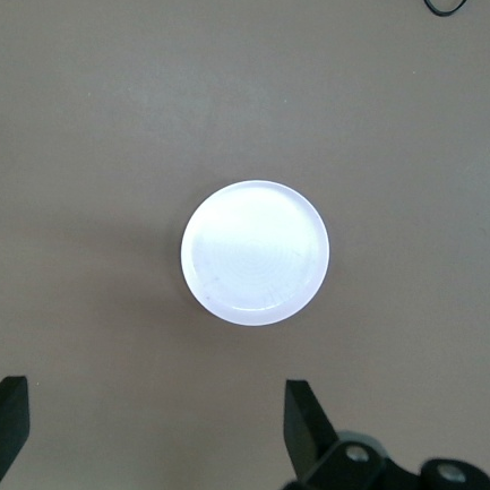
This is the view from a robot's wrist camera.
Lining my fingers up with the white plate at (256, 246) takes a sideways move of 10 cm right.
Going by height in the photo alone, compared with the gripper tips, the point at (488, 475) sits lower.
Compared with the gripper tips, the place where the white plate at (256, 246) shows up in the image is higher.
